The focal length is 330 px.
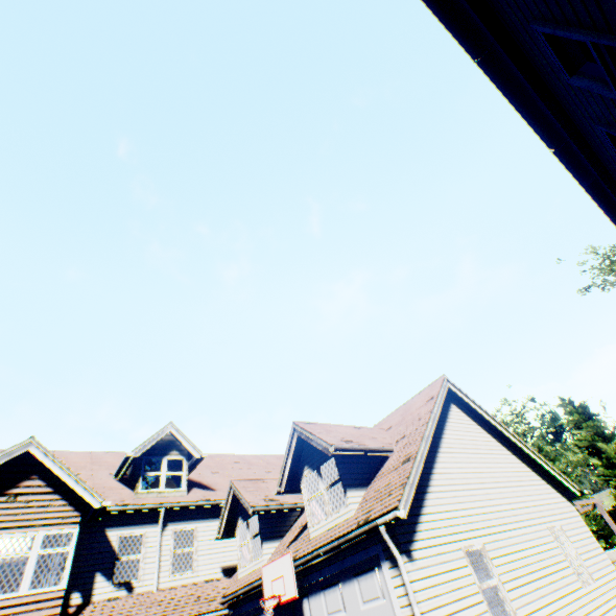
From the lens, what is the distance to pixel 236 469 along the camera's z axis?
20.0 meters

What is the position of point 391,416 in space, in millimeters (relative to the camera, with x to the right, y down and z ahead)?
(3658, 4730, 14658)

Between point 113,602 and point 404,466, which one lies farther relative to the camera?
point 113,602

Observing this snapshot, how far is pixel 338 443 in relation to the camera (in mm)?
9879

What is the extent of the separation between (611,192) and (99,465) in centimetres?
2196

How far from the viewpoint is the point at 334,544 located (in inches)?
336

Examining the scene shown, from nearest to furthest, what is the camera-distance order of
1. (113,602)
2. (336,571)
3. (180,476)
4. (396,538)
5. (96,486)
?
(396,538), (336,571), (113,602), (96,486), (180,476)

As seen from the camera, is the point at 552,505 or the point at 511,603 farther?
the point at 552,505

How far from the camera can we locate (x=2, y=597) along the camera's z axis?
9.73 meters

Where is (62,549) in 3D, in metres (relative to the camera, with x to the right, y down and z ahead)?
(-7.92, 7.79, 11.04)

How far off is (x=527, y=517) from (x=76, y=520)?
1507cm

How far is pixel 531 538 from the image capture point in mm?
10241

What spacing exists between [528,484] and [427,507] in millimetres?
6228

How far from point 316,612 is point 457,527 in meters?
4.41

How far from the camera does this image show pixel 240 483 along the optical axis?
13.9 metres

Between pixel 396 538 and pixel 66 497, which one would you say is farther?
pixel 66 497

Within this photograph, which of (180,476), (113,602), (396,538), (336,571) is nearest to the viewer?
(396,538)

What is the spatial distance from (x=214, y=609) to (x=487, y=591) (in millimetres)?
9271

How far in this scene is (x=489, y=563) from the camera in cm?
864

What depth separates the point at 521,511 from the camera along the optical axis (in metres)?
10.9

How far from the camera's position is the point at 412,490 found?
826cm

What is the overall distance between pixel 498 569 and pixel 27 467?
49.4ft

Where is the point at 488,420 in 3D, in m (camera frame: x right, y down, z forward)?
(7.07, 4.39, 13.03)
